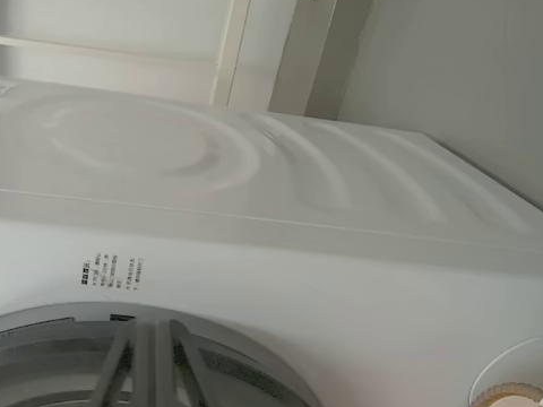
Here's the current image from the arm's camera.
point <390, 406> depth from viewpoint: 55.6 centimeters
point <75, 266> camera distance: 42.4 centimeters
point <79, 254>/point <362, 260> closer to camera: Point <79, 254>
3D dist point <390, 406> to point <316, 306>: 14.8 centimeters
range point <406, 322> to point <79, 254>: 29.3 centimeters
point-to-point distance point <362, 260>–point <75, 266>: 23.7 centimeters
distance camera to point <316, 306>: 49.2 centimeters
